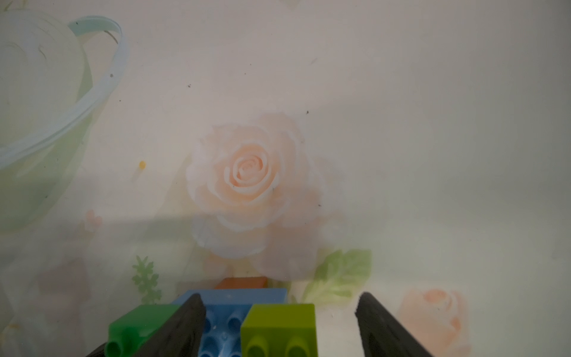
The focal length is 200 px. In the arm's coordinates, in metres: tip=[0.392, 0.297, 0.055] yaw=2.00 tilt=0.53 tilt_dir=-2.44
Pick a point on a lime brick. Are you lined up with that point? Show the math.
Lime brick: at (278, 327)
Going straight down, the gripper lands at: (281, 300)
Gap right in the image ≈ 0.001 m
Gap up in the image ≈ -0.002 m
Image right, in the arm's axes = (cos(yaw), sin(yaw)) = (cos(2.00), sin(2.00)) = (-0.416, 0.909)
Image up, in the arm's axes = (-sin(yaw), cos(yaw)) = (-0.909, -0.416)
Move = gap right × image right + gap up × image up = 0.001 × (-0.416, 0.909) + (-0.002) × (-0.909, -0.416) = (0.001, 0.002) m
Goal = tip + move = (0.392, 0.297) + (0.001, 0.002) = (0.393, 0.299) m
Length of the move = √(0.001² + 0.002²) = 0.002 m
Lined up (within 0.02 m)? 0.002 < 0.02, so yes
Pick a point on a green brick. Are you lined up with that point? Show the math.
Green brick: at (135, 325)
Going straight down, the gripper lands at: (281, 300)
Gap right in the image ≈ -0.065 m
Gap up in the image ≈ -0.010 m
Image right, in the arm's axes = (cos(yaw), sin(yaw)) = (cos(2.00), sin(2.00)) = (-0.416, 0.909)
Image up, in the arm's axes = (-sin(yaw), cos(yaw)) = (-0.909, -0.416)
Move = gap right × image right + gap up × image up = -0.065 × (-0.416, 0.909) + (-0.010) × (-0.909, -0.416) = (0.036, -0.055) m
Goal = tip + move = (0.392, 0.297) + (0.036, -0.055) = (0.428, 0.242) m
Length of the move = √(0.036² + (-0.055)²) = 0.066 m
Lined up (within 0.02 m)? 0.066 ≥ 0.02, so no
